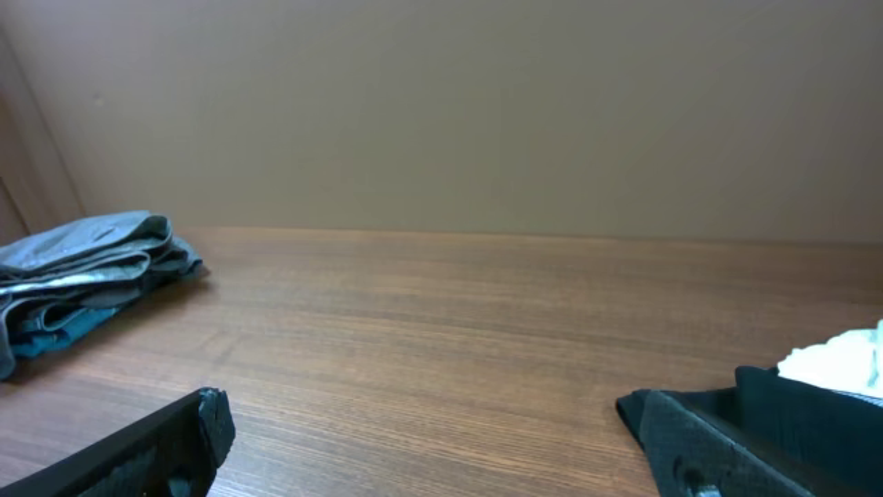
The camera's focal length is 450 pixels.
Q1. Sideways distance, fingertips to the black cloth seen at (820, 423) in metres? Answer in JSON. Use signs: + is right.
A1. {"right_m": 0.235}

Q2. camera to the black cloth distance pls
I need it in metres. Answer in JSON.
A2. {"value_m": 0.273}

